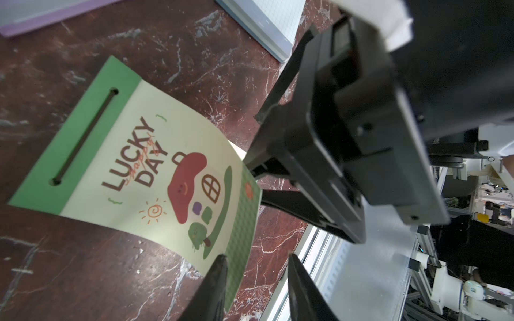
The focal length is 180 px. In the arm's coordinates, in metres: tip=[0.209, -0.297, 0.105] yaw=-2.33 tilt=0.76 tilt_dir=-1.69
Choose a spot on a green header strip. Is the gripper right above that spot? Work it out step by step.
Green header strip: pixel (47, 197)
Spot straight below the gripper: (197, 215)
Error right in the picture ≈ -0.089 m
Error up in the picture ≈ 0.031 m
Picture right, in the arm's axes = (cos(yaw), sin(yaw)) = (cos(-2.33), sin(-2.33)) = (-0.688, -0.725)
Picture up, in the arm's axes = (-sin(yaw), cos(yaw)) = (0.725, -0.688)
Move = error right × picture right + error up × picture up = -0.089 × (-0.688, -0.725) + 0.031 × (0.725, -0.688) = (0.084, 0.043) m
New position = tip + move = (0.209, -0.297) + (0.084, 0.043) = (0.293, -0.254) m
Distance to move = √(0.084² + 0.043²) = 0.094 m
Lined up (within 0.02 m)? 0.094 ≥ 0.02, so no
